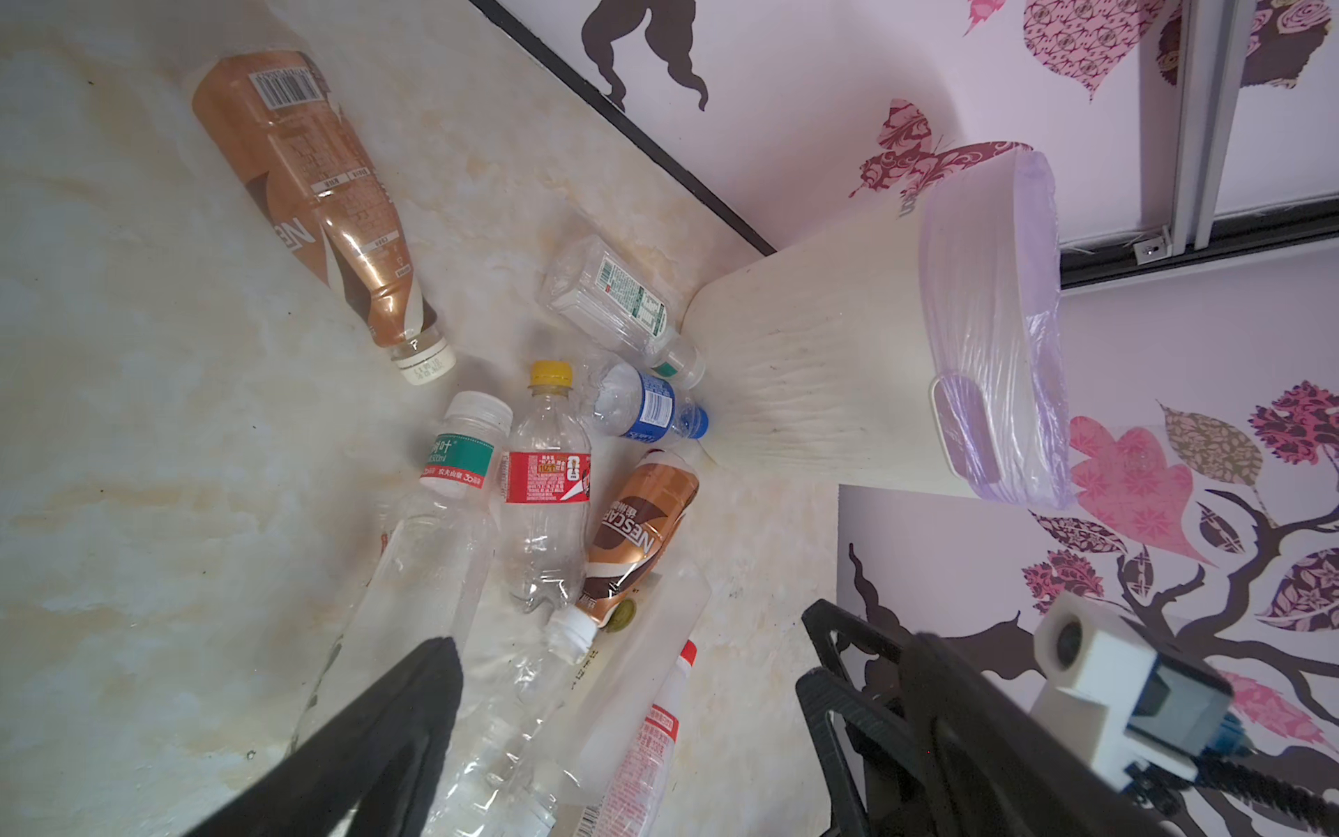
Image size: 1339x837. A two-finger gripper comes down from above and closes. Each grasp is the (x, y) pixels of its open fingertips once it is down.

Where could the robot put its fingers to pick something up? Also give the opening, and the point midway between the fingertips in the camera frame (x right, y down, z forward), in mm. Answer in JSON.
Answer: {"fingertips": [[281, 275], [408, 221]], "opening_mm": 73, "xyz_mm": [-184, -80, 261]}

